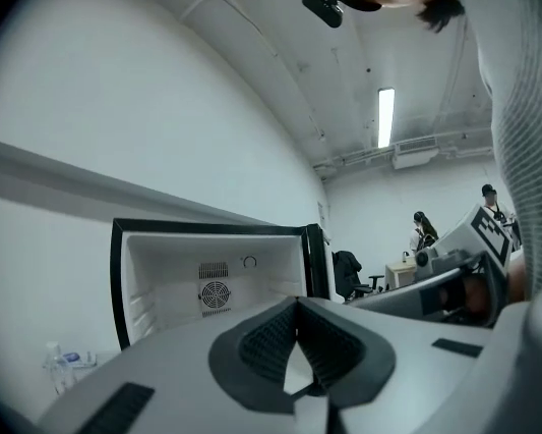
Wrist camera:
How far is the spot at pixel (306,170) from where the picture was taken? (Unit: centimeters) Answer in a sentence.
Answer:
The z-distance from the camera to the spot at pixel (306,170) is 265 cm.
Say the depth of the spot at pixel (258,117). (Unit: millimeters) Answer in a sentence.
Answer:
The distance from the camera to the spot at pixel (258,117) is 1657 mm.
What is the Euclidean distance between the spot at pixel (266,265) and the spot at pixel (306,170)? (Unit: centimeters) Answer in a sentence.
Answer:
The spot at pixel (266,265) and the spot at pixel (306,170) are 246 cm apart.
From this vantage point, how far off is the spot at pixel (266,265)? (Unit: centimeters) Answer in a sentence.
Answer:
In this image, the depth of the spot at pixel (266,265) is roughly 51 cm.
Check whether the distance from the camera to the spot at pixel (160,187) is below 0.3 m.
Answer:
No
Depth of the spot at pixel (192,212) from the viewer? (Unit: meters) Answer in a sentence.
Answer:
From the viewpoint of this photo, the spot at pixel (192,212) is 0.83 m away.
